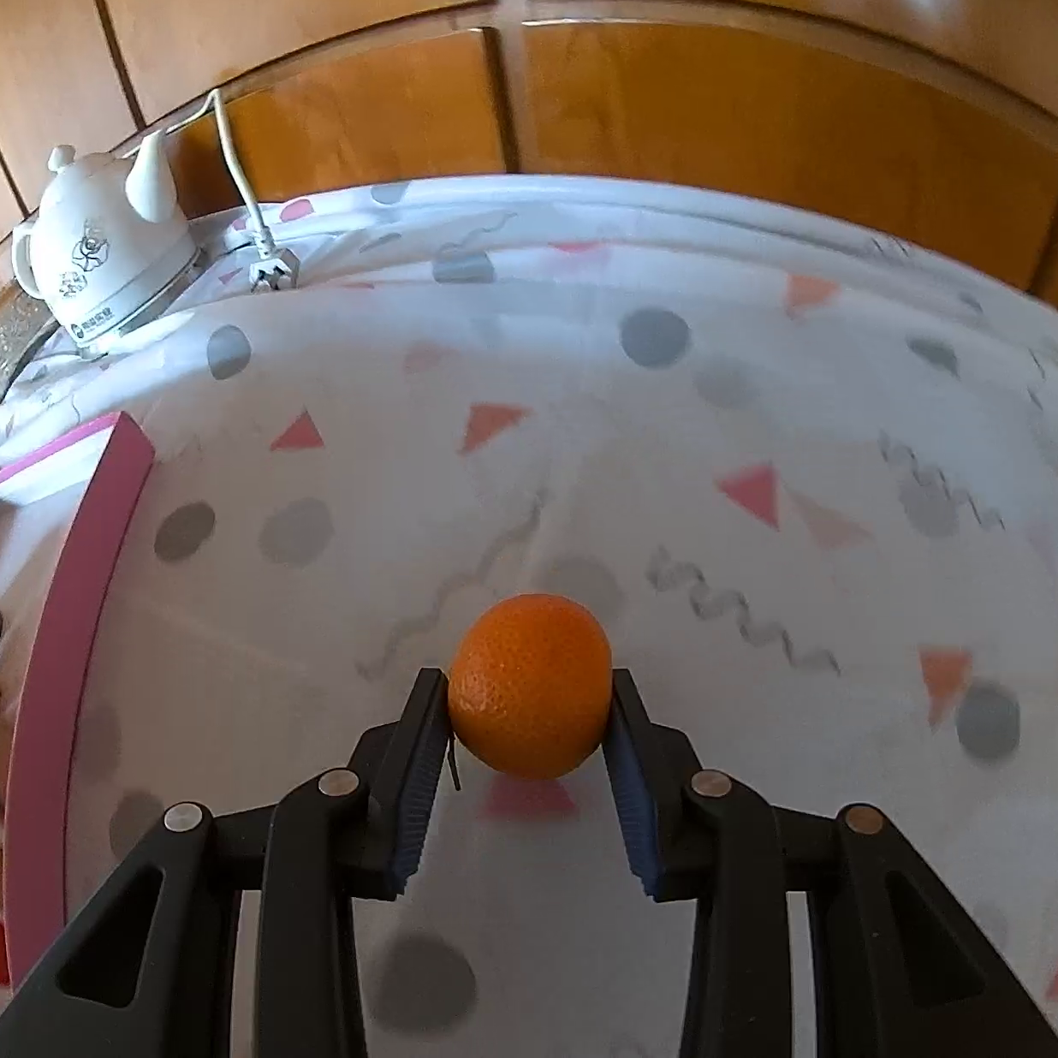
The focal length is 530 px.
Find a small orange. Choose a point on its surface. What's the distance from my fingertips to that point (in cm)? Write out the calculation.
Where the fingertips would meet: at (526, 686), depth: about 12.9 cm
Small orange: at (531, 665), depth: about 9.7 cm
Forward = object depth - fingertip depth = 9.7 - 12.9 = -3.2 cm
Right of the fingertips: about 0.1 cm
Down from the fingertips: about -1.3 cm
Straight-line distance = sqrt(forward^2 + right^2 + down^2) = sqrt((-3.2)^2 + 0.1^2 + (-1.3)^2) = 3.5 cm
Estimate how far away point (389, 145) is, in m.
0.299
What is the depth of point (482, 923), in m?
0.108
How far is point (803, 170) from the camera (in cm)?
22.9
